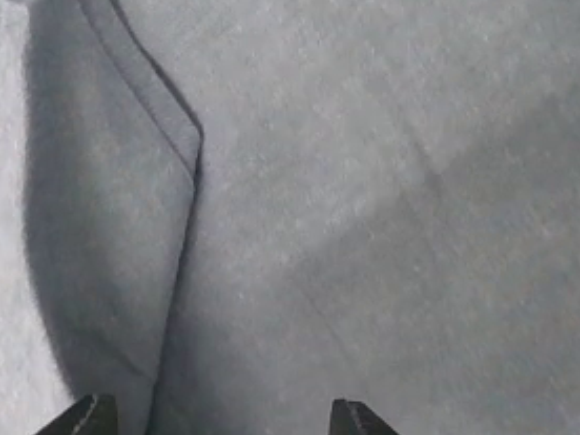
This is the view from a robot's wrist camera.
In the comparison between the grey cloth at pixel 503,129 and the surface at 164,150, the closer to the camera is the grey cloth at pixel 503,129.
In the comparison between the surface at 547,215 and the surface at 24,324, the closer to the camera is the surface at 547,215.
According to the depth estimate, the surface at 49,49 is 186 millimeters from the camera.
